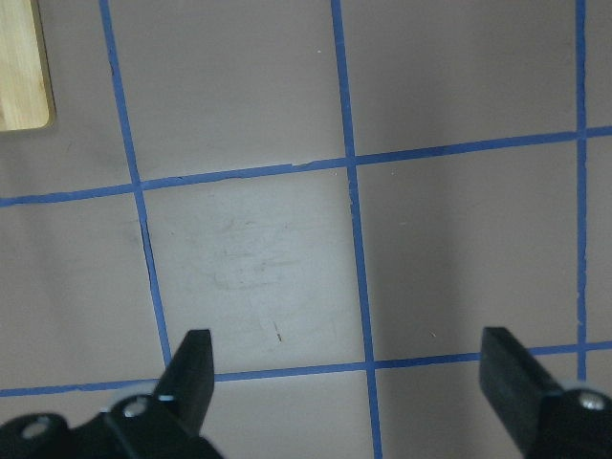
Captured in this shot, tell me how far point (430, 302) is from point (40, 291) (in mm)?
456

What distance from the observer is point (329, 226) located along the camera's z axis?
0.495 metres

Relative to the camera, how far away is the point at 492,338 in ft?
0.441

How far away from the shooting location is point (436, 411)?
53.1 centimetres

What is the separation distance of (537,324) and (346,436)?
0.260 m

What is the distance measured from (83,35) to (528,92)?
0.466 metres

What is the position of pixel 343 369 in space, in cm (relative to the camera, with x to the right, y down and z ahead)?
(3.5, 16.7, 52.7)

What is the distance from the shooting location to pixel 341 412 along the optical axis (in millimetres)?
538

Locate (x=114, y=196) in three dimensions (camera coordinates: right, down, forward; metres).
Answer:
(-0.224, -0.035, 0.501)

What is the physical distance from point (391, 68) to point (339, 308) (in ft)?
0.874

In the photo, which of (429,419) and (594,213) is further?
(429,419)

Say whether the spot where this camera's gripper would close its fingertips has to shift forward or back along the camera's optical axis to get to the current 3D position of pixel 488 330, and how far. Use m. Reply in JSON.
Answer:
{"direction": "back", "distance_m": 0.020}

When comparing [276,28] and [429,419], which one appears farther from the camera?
[429,419]

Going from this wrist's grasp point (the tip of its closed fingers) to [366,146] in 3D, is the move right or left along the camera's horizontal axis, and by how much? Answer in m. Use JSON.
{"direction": "right", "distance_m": 0.045}

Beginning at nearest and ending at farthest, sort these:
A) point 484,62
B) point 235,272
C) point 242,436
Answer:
point 484,62 < point 235,272 < point 242,436

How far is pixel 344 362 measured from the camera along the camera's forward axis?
1.723 ft

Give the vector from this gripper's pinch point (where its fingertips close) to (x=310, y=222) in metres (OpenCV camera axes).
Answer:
(-0.016, -0.045, 0.336)

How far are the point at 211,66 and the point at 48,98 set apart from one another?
0.181 meters

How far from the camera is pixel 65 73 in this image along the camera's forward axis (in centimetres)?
47.8

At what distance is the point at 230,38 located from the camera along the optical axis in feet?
1.517

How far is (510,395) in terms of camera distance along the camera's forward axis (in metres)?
0.122

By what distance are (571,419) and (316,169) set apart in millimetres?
408

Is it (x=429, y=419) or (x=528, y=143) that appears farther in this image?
(x=429, y=419)

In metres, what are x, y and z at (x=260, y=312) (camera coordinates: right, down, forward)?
(-0.062, 0.098, 0.518)

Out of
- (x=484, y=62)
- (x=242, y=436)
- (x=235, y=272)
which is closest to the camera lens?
(x=484, y=62)

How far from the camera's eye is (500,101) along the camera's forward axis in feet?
1.508

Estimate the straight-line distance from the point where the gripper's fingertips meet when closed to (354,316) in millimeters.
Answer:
362
